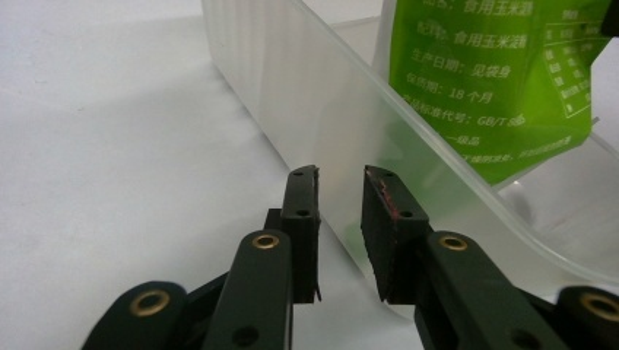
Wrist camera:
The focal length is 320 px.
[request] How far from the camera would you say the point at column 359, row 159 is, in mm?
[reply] Approximately 108 mm
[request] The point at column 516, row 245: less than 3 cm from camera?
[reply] No
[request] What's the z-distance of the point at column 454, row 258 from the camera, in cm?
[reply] Approximately 6 cm
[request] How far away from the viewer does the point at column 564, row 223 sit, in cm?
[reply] Approximately 19 cm
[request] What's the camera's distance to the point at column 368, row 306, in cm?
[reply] Approximately 15 cm
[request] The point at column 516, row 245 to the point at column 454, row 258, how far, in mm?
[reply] Approximately 15 mm
